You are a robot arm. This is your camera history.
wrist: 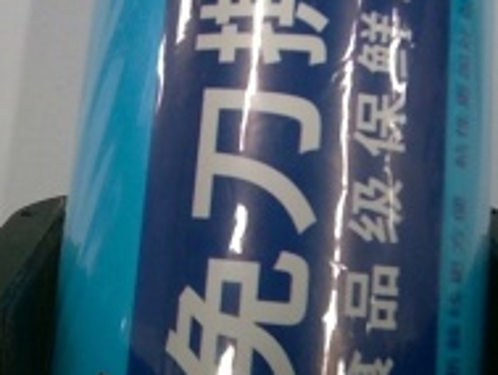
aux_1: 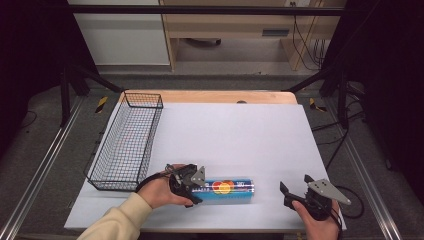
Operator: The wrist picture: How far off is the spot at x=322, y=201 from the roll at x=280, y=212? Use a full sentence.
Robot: Between the roll at x=280, y=212 and the spot at x=322, y=201, the distance is 0.5 cm.
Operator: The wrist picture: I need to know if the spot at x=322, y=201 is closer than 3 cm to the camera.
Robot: no
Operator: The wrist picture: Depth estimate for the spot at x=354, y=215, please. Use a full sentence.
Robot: The picture puts the spot at x=354, y=215 at a depth of 6.2 cm.
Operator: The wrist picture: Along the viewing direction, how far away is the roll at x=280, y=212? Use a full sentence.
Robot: From where the picture was taken, the roll at x=280, y=212 is about 6.2 cm away.
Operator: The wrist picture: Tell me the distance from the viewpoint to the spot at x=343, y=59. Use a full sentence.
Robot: The distance from the camera to the spot at x=343, y=59 comes out to 6.4 cm.
